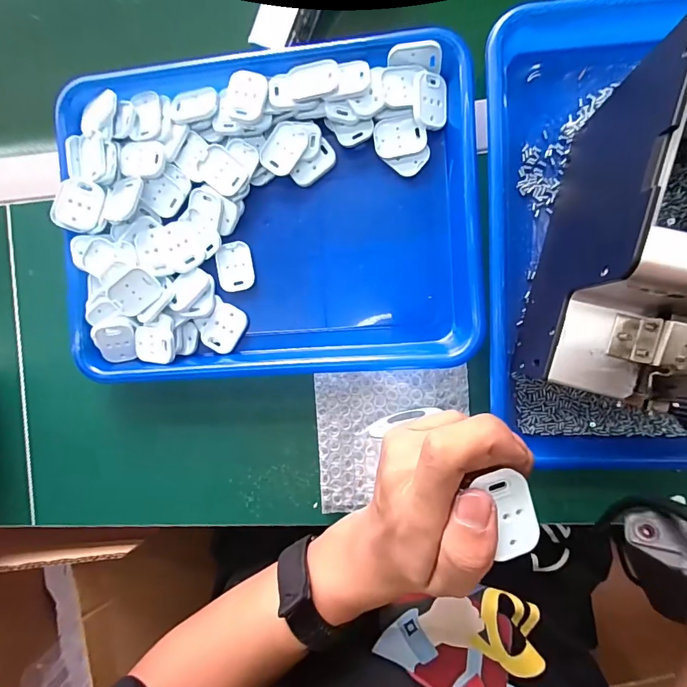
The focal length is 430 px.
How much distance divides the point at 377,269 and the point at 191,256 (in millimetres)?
152

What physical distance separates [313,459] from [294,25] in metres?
0.346

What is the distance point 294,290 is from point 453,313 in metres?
0.132

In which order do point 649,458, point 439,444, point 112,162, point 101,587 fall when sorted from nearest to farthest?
point 439,444 < point 649,458 < point 112,162 < point 101,587

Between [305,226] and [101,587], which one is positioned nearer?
[305,226]

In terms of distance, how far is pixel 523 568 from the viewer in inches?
15.62

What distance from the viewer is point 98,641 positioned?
16.48 inches

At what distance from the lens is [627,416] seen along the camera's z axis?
32.4cm

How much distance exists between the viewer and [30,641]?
2.091 feet

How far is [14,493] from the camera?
1.292 ft

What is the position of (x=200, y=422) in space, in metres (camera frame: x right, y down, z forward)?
(-0.128, 0.070, 0.382)

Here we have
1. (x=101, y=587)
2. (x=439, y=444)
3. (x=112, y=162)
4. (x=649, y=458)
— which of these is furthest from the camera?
(x=101, y=587)

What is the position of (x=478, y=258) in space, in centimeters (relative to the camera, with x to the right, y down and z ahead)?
(9.9, -6.2, 31.4)

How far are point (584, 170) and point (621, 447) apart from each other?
20.4 centimetres

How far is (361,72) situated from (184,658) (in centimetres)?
43.0

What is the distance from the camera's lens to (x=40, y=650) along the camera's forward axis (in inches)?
25.45

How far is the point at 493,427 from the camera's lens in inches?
7.28

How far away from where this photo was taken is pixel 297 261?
14.06 inches

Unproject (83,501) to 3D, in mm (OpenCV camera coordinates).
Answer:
(-244, 148, 400)

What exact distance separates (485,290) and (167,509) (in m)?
0.337

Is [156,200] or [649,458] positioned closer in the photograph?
[649,458]

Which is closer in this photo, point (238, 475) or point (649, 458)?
point (649, 458)

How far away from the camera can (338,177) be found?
0.347m
